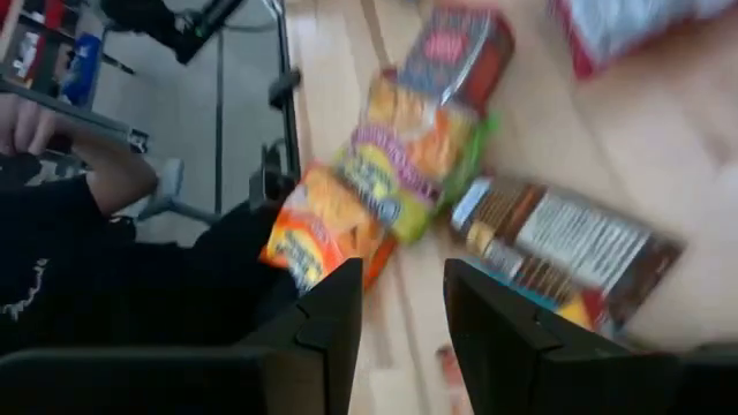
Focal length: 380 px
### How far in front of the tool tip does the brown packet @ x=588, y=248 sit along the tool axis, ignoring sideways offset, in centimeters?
About 11.4 cm

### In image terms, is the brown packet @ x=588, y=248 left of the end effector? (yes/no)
No

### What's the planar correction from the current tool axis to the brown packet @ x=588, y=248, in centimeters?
Right 12.7 cm / down 4.9 cm

